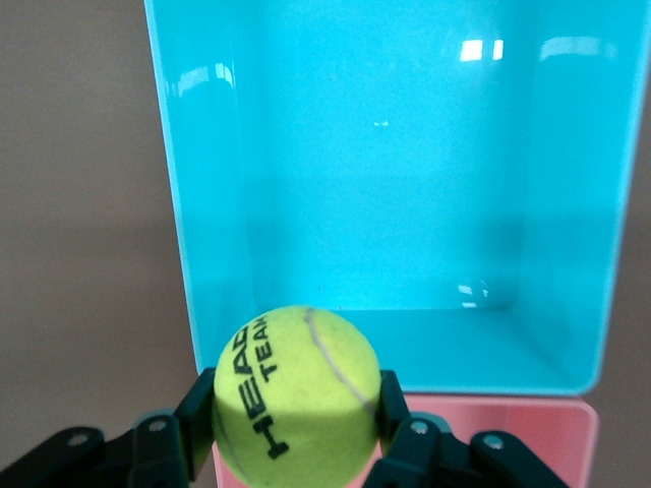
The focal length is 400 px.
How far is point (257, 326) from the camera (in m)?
0.143
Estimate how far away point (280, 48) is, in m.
0.298
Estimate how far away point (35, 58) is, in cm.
31.2
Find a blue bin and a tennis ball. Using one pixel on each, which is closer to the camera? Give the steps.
Blue bin: pixel (410, 167), depth ≈ 31.6 cm
Tennis ball: pixel (297, 373), depth ≈ 12.6 cm
Depths: 12.6 < 31.6
Closer to the camera: tennis ball
